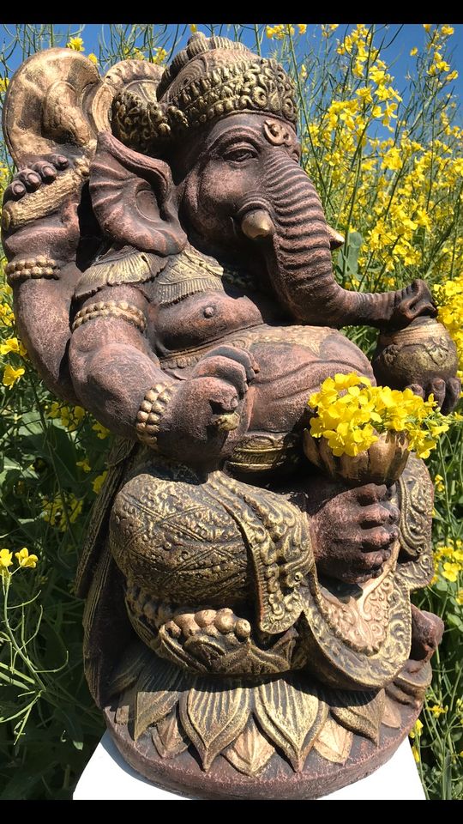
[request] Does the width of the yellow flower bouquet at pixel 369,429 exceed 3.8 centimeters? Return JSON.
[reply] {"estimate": true}
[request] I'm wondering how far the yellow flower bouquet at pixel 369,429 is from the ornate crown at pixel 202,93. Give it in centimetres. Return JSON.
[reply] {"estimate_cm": 28.3}
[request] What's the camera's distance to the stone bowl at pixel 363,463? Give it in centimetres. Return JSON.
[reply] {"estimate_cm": 65.1}
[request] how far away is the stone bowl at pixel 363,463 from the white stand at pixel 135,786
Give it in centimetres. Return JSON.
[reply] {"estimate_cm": 29.0}
